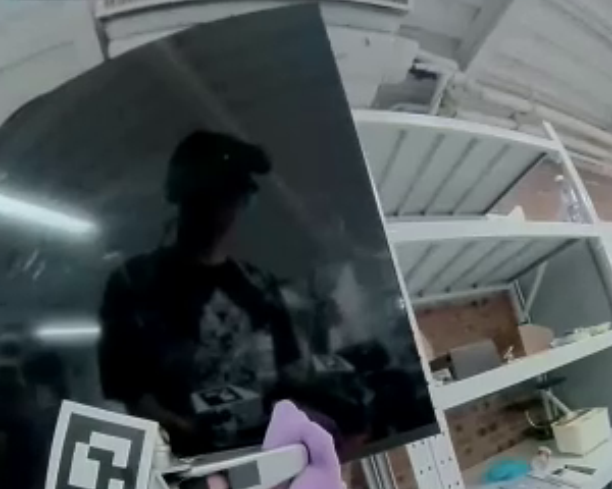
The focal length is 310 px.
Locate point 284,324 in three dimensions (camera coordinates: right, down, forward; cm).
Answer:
(-2.4, 7.9, 31.4)

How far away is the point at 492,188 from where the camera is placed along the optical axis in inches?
54.89

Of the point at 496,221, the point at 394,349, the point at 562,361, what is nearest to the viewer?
the point at 394,349

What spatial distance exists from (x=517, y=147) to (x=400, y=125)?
0.545m

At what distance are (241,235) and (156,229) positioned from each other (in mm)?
105

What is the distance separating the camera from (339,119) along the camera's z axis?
41.7 centimetres

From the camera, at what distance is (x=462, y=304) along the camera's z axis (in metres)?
1.407

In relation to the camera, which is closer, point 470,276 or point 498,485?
point 498,485

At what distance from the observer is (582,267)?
40.50 inches

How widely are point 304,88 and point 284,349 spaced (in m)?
0.346

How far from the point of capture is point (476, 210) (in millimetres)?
1572

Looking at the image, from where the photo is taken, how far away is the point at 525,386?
1.184 meters

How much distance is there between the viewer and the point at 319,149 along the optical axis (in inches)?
15.67

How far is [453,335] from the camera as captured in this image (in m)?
1.332

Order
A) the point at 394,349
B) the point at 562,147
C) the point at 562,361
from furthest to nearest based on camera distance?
the point at 562,147 → the point at 562,361 → the point at 394,349

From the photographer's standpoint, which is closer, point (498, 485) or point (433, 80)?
point (498, 485)

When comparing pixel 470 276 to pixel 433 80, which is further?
pixel 433 80

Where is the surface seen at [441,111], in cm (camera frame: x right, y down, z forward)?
(77.1, -87.9, 185.9)

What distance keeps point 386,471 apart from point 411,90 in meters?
2.055

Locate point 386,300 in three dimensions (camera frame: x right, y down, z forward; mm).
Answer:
(83, 56, 315)

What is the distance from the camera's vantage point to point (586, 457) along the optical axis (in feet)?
1.861

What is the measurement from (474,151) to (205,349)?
4.046 ft

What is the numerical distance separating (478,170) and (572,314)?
0.805m
